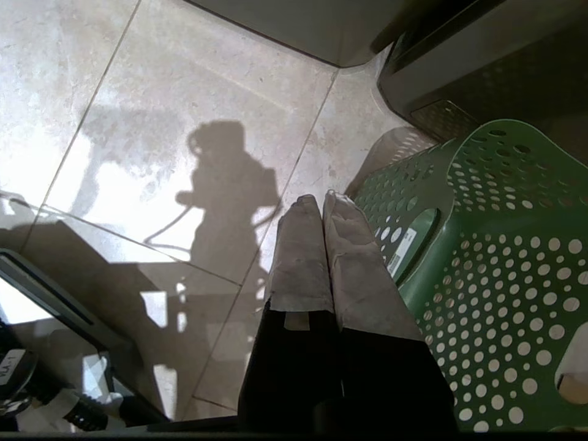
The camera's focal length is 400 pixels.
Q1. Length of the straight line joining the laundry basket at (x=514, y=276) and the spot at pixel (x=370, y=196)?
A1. about 249 millimeters

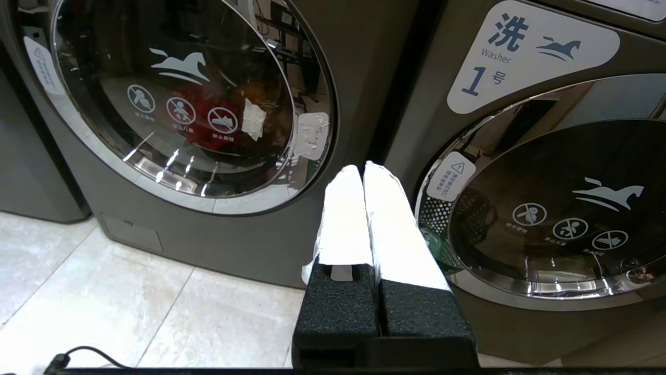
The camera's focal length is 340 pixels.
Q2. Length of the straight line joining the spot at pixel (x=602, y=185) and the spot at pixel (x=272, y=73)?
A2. about 537 millimeters

